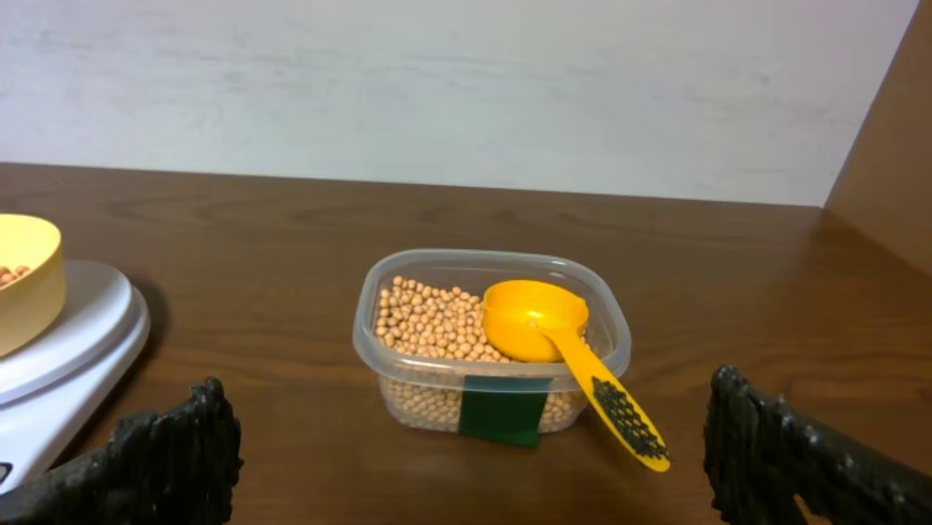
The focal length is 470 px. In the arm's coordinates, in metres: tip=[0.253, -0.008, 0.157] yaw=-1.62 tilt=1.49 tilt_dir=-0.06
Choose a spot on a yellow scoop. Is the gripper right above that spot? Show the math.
Yellow scoop: at (535, 314)
Spot straight below the gripper: below the image
Offset right in the image ≈ 0.049 m
Offset up in the image ≈ 0.165 m
Image right, in the arm's axes = (cos(yaw), sin(yaw)) = (cos(-1.62), sin(-1.62)) = (-0.049, -0.999)
Image up, in the arm's axes = (-sin(yaw), cos(yaw)) = (0.999, -0.049)
Move = offset right × image right + offset up × image up = 0.049 × (-0.049, -0.999) + 0.165 × (0.999, -0.049) = (0.162, -0.057) m
Target = tip + move = (0.253, -0.008) + (0.162, -0.057) = (0.415, -0.065) m
Length of the move = √(0.162² + (-0.057)²) = 0.172 m
Lined up (within 0.02 m)? 0.172 ≥ 0.02, so no
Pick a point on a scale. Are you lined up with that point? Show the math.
Scale: at (60, 374)
Spot straight below the gripper: below the image
Offset right in the image ≈ -0.221 m
Offset up in the image ≈ 0.133 m
Image right, in the arm's axes = (cos(yaw), sin(yaw)) = (cos(-1.62), sin(-1.62)) = (-0.049, -0.999)
Image up, in the arm's axes = (-sin(yaw), cos(yaw)) = (0.999, -0.049)
Move = offset right × image right + offset up × image up = -0.221 × (-0.049, -0.999) + 0.133 × (0.999, -0.049) = (0.144, 0.214) m
Target = tip + move = (0.253, -0.008) + (0.144, 0.214) = (0.397, 0.206) m
Length of the move = √(0.144² + 0.214²) = 0.258 m
Lined up (within 0.02 m)? 0.258 ≥ 0.02, so no
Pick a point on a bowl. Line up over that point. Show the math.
Bowl: at (31, 235)
Spot straight below the gripper: below the image
Offset right in the image ≈ -0.276 m
Offset up in the image ≈ 0.207 m
Image right, in the arm's axes = (cos(yaw), sin(yaw)) = (cos(-1.62), sin(-1.62)) = (-0.049, -0.999)
Image up, in the arm's axes = (-sin(yaw), cos(yaw)) = (0.999, -0.049)
Move = offset right × image right + offset up × image up = -0.276 × (-0.049, -0.999) + 0.207 × (0.999, -0.049) = (0.220, 0.266) m
Target = tip + move = (0.253, -0.008) + (0.220, 0.266) = (0.473, 0.258) m
Length of the move = √(0.220² + 0.266²) = 0.345 m
Lined up already (within 0.02 m)? 0.345 ≥ 0.02, so no
